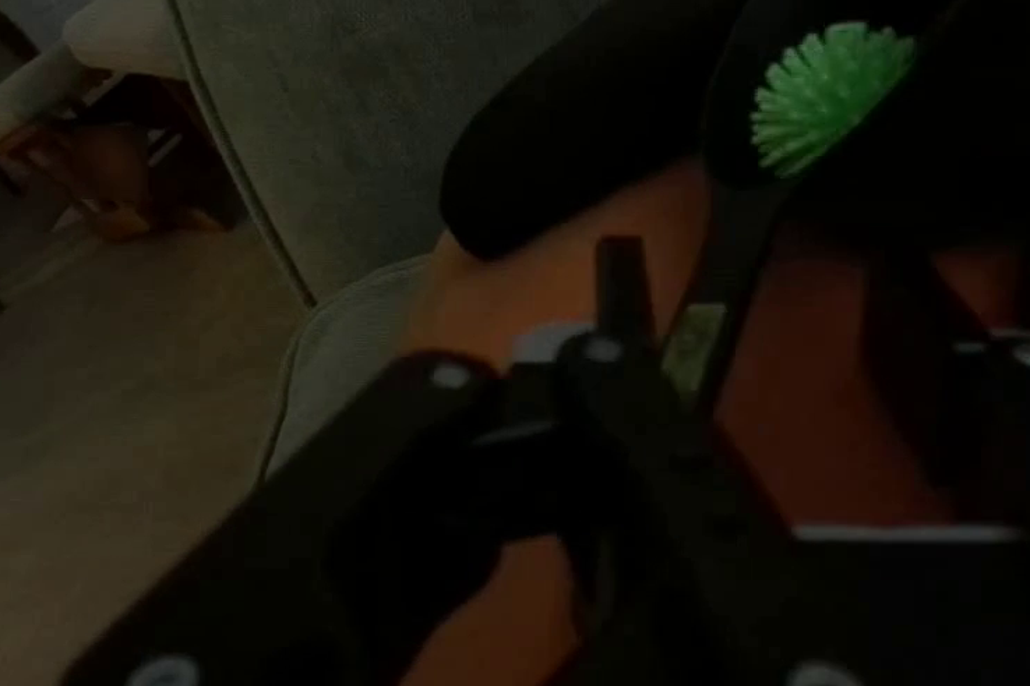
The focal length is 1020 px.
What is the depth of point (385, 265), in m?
0.592
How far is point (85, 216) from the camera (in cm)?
198.9
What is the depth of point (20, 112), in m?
1.807
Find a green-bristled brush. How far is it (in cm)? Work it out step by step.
Pixel: (833, 94)
Endpoints: (758, 151), (881, 28)
Span in the image = √((881 - 758)² + (151 - 28)²) = 174 px
True span ≈ 3.4 cm
Depth = focal length · true span / span in the image = 1020 · 3.4 / 174 = 19.9 cm
